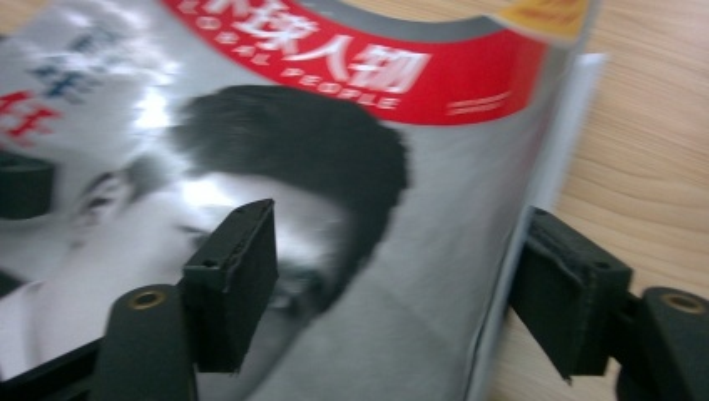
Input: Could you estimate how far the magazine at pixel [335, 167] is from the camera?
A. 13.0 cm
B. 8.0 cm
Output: A
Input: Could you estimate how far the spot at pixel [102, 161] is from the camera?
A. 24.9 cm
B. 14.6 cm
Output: B
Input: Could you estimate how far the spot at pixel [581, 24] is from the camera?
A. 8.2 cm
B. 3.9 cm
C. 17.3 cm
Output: C
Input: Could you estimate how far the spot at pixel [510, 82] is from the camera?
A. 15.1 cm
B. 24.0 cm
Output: A
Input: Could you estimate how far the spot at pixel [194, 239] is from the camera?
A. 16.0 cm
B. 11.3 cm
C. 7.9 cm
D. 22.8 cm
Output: B
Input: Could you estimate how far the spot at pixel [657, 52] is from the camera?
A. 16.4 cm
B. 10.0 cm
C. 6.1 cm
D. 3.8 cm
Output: A
